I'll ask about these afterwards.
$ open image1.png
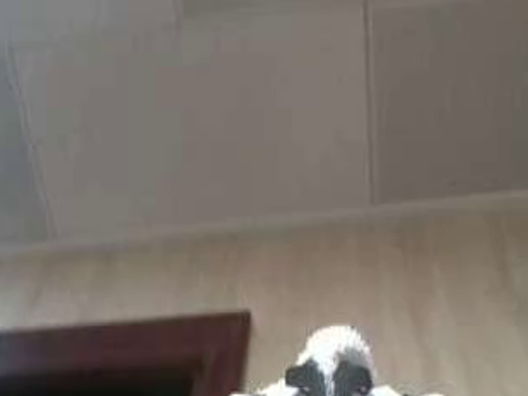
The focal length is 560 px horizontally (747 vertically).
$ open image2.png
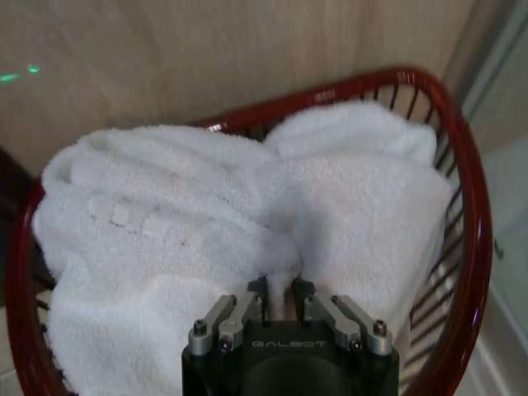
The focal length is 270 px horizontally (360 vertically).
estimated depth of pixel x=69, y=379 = 19.7 cm
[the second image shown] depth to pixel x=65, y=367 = 19.8 cm
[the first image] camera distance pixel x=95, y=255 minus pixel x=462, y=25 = 18.6 cm
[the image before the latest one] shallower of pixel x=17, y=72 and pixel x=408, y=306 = pixel x=408, y=306
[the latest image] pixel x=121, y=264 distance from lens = 20.4 cm
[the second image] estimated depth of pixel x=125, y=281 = 20.2 cm
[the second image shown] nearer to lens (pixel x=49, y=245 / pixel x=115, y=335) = pixel x=115, y=335
